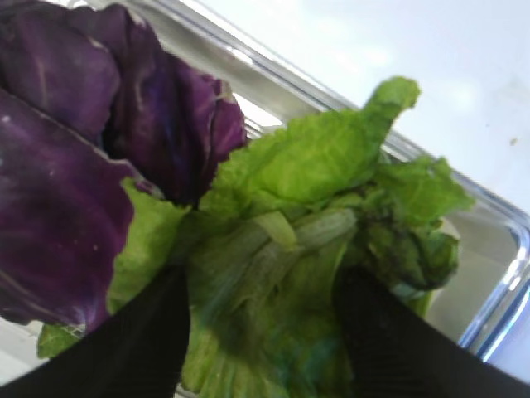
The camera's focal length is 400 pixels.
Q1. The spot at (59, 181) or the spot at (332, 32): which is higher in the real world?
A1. the spot at (59, 181)

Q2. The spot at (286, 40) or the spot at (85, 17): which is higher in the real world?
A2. the spot at (85, 17)

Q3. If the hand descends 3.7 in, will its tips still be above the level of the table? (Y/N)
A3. N

